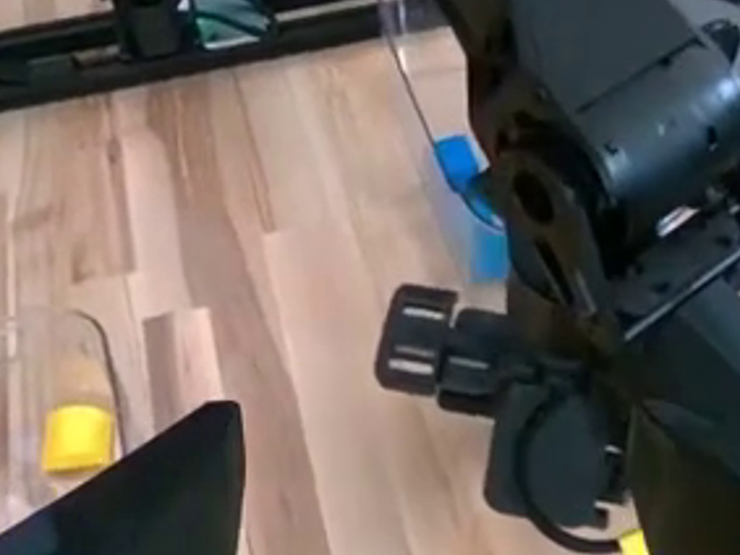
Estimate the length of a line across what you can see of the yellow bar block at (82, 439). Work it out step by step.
Physical size ≈ 3.9 cm
Opposite edges: (45, 439), (113, 439)
Apparent size = 113 − 45 = 68 px
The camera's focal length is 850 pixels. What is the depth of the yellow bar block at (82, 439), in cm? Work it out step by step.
Distance = focal length × physical size / apparent size = 850 × 3.9 / 68 = 48.8 cm
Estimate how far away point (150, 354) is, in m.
0.54
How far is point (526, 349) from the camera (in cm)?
36.1
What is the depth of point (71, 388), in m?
0.53
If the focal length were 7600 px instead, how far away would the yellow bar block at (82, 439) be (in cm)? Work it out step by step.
Distance = focal length × physical size / apparent size = 7600 × 3.9 / 68 = 435.9 cm
